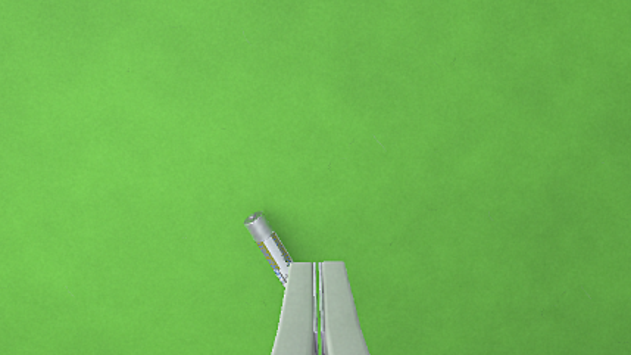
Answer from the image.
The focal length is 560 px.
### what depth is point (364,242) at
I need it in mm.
285

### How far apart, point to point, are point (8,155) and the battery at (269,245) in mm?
124

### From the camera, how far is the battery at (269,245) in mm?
268

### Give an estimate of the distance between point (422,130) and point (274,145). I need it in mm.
71

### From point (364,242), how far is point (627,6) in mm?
165

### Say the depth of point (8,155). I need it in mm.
248

